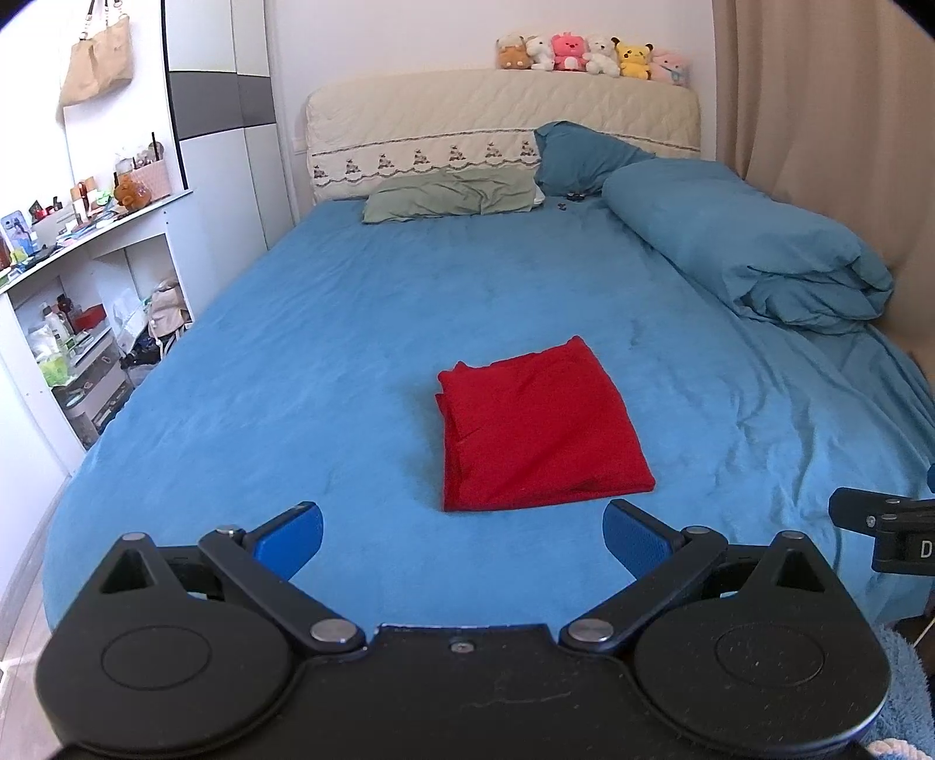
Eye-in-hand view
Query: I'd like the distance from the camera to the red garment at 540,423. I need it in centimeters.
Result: 52.0 centimeters
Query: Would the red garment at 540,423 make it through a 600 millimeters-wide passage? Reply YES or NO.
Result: YES
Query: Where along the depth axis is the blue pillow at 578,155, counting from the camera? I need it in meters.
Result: 1.500 meters
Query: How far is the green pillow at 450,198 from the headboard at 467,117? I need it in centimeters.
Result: 53.8 centimeters
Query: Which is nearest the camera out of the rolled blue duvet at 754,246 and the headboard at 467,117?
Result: the rolled blue duvet
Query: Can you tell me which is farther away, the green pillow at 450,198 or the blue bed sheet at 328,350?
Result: the green pillow
